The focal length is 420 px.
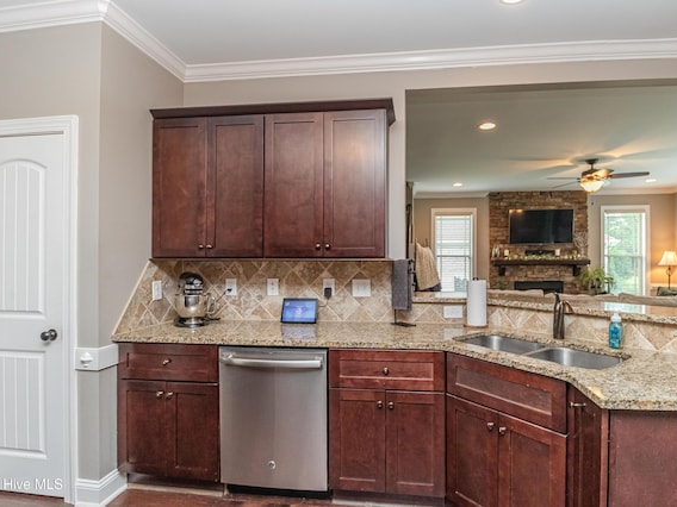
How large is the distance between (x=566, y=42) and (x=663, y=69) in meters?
0.65

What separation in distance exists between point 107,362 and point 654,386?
256cm

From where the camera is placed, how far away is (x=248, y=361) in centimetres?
233

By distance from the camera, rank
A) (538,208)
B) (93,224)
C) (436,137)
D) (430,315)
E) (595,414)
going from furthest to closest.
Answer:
(538,208) > (436,137) > (430,315) > (93,224) > (595,414)

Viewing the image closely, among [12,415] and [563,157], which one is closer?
[12,415]

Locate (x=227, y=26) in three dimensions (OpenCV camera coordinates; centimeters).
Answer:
(-65, -133, 247)

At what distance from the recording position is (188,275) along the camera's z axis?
2968mm

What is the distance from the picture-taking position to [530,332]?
8.30 ft

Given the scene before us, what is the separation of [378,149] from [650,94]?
8.93 ft

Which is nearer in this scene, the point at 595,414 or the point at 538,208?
the point at 595,414

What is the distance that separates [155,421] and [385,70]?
2.64m

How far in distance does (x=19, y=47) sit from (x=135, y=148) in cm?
78

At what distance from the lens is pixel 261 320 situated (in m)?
3.05

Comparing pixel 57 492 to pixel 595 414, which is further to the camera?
pixel 57 492

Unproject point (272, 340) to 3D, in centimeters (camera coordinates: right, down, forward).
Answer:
(-37, 49, 235)

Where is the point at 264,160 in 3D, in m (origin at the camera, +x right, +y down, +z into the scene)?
(-0.47, -0.59, 2.65)

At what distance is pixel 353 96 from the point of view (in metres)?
2.90

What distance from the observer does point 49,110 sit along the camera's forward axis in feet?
7.64

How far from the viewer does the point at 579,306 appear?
2451 mm

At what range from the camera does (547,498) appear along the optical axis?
1.78 meters

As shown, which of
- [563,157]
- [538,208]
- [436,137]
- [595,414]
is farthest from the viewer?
[538,208]

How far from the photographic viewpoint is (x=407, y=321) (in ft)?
9.50

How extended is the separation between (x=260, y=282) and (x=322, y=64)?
62.4 inches
